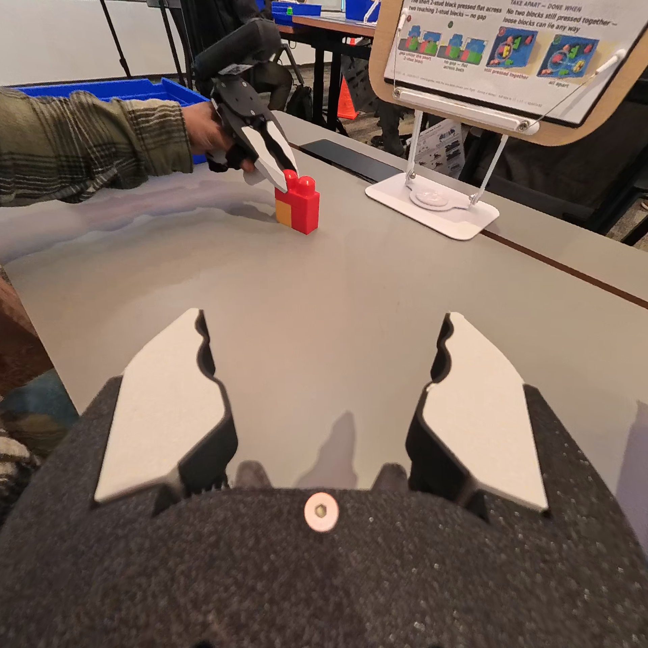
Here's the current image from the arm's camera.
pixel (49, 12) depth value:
3074 millimeters.
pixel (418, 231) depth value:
467 millimeters.
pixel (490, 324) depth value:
340 millimeters.
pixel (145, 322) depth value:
306 millimeters.
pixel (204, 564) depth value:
43 millimeters.
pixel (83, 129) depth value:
320 millimeters.
